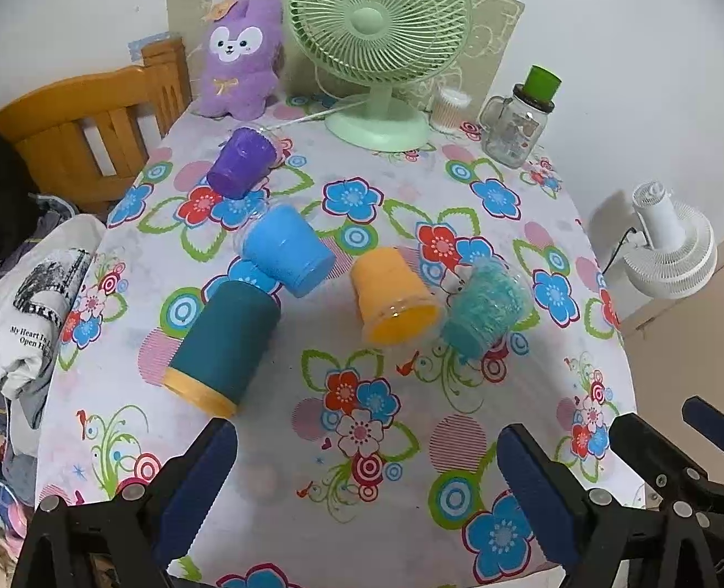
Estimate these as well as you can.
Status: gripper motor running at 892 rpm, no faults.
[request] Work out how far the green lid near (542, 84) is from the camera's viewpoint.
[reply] Roughly 39cm.
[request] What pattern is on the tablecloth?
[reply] It has colourful flowers, circles and swirling stems on a white background.
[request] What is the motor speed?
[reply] 892 rpm
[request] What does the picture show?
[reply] A robot's gripper reaches over a table with colourful cups, a green fan, a plush toy and a glass jar on it.
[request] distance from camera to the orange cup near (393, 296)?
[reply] Roughly 27cm.
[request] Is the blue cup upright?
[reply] No, the blue cup is lying on its side.
